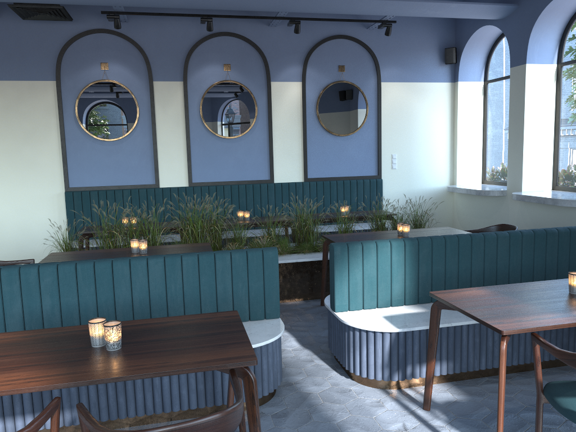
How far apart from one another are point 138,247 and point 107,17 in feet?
11.6

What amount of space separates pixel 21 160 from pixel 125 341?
5.60 m

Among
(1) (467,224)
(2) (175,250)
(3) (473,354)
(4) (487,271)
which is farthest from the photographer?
(1) (467,224)

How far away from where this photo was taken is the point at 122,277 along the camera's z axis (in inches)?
128

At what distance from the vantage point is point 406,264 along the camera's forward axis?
369 centimetres

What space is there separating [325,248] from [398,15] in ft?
11.6

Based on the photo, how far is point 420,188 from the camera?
8294 millimetres

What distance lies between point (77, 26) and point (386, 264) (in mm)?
5675

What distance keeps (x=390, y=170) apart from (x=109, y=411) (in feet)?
20.3

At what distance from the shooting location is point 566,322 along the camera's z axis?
2427 millimetres

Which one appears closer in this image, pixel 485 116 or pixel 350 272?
pixel 350 272

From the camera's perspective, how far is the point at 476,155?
834 cm

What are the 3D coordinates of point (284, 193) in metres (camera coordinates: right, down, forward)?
(-0.06, -0.35, 7.71)

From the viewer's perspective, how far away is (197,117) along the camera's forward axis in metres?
7.37

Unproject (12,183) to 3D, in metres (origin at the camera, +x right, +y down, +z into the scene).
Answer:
(-3.82, -0.45, 6.91)

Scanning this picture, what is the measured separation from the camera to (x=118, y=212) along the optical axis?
7200 mm

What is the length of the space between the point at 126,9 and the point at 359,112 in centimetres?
374

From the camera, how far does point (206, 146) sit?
7443 mm

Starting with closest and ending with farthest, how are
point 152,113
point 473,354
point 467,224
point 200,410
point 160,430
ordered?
point 160,430 < point 200,410 < point 473,354 < point 152,113 < point 467,224

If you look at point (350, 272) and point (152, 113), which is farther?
point (152, 113)

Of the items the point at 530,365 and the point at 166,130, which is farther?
the point at 166,130

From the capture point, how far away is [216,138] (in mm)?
7460

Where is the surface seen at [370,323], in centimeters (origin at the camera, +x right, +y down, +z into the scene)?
(56, 73, 337)
